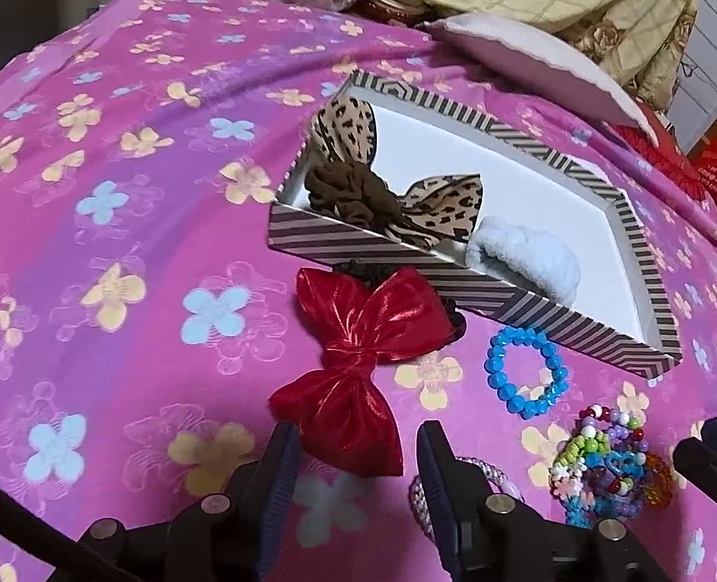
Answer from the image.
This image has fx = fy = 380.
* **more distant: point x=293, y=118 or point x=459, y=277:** point x=293, y=118
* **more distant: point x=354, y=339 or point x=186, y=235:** point x=186, y=235
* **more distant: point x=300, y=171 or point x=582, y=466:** point x=300, y=171
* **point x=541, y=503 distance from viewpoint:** 0.173 m
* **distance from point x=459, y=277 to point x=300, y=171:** 0.121 m
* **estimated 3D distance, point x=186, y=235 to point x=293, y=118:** 0.166 m
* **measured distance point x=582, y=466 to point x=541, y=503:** 0.035 m
